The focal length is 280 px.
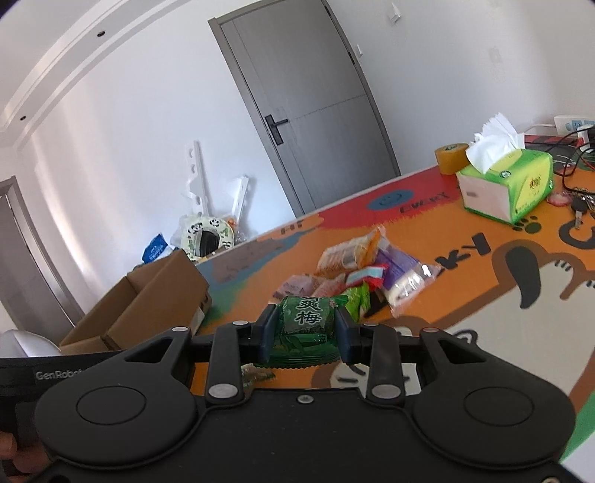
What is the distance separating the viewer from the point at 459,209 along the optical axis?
0.369m

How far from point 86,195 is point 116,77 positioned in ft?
3.403

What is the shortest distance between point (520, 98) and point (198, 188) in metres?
1.914

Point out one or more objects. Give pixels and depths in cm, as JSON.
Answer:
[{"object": "green plum candy packet", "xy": [306, 327], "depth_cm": 12.5}, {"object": "tissue box", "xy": [510, 190], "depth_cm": 25.1}]

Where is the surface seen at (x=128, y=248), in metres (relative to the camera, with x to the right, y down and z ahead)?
(-1.537, 0.029, 2.045)

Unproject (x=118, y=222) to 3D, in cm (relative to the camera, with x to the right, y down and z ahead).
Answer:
(-158.8, -19.1, 195.7)

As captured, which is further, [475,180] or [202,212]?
[202,212]

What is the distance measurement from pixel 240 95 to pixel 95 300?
7.853ft

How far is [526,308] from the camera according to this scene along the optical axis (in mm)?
172

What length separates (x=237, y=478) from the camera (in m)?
0.033

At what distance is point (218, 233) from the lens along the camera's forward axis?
5.719ft

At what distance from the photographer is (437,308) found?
22.8 centimetres

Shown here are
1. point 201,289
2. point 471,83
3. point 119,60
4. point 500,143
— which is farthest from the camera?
point 119,60

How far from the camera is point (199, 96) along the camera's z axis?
1.689 meters

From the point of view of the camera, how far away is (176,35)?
4.820ft

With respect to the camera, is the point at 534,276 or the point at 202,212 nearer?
the point at 534,276

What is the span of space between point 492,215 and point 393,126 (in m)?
1.633

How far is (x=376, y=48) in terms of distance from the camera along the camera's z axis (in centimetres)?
129.1
